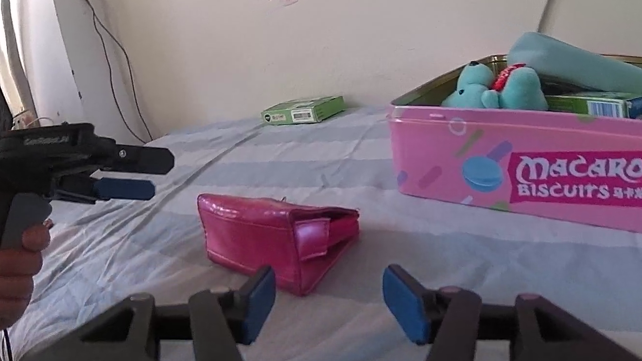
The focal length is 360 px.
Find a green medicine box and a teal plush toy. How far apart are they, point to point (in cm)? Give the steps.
Green medicine box: pixel (304, 110), depth ≈ 56.5 cm
Teal plush toy: pixel (518, 86), depth ≈ 25.4 cm
Gap in the image plane ≈ 19.8 cm
Depth gap = 56.5 - 25.4 = 31.1 cm
Total distance = √(gap in the image plane² + depth gap²) = √(19.8² + 31.1²) = 36.9 cm
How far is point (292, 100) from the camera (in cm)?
67.1
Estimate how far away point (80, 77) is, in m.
0.74
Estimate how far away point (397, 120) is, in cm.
25.9
